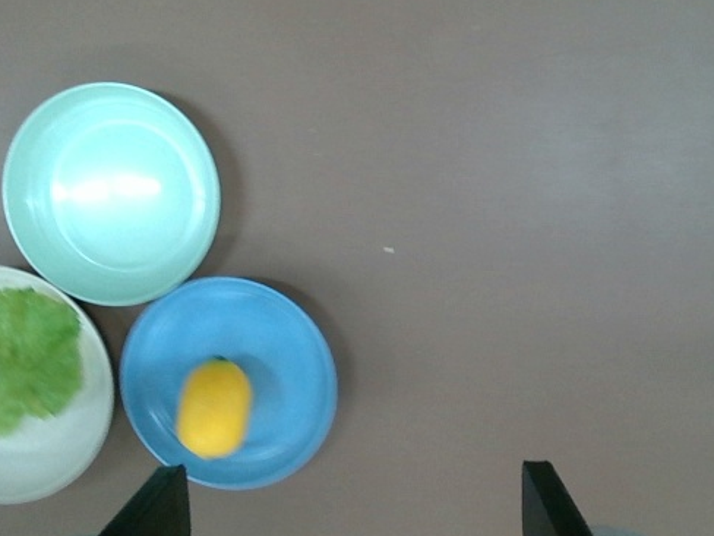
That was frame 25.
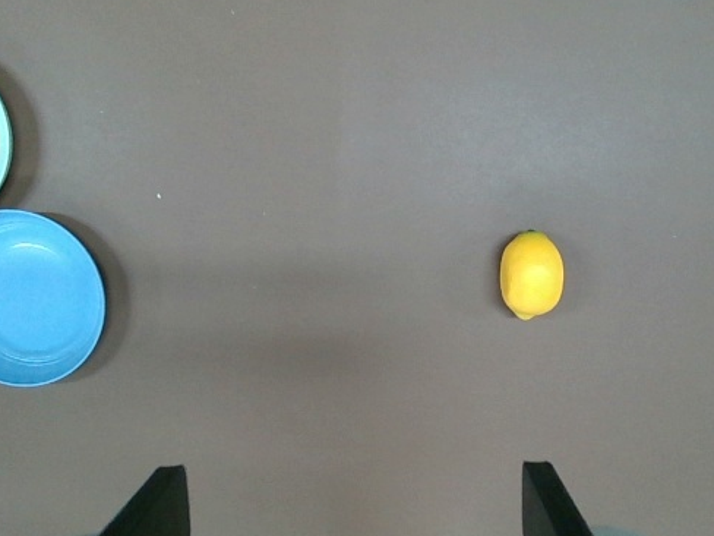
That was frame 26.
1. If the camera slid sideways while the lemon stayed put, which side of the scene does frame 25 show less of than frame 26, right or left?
left
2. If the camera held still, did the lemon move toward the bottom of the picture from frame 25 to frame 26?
no
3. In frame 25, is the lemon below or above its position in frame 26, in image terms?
below
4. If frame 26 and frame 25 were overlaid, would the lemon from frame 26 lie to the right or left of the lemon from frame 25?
right
